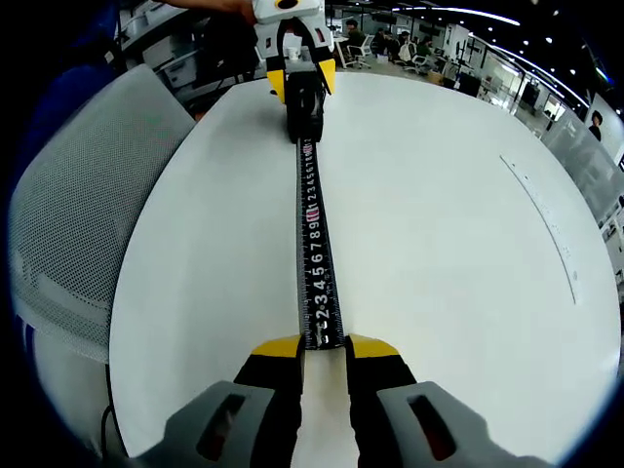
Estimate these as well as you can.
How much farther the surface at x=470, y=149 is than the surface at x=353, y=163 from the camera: 0.03m.
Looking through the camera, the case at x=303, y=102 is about 0.20m away.
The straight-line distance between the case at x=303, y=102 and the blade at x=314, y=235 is 0.16m.
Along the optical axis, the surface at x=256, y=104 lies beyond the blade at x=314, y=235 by 0.18m.
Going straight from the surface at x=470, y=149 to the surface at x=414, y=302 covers 0.29m.
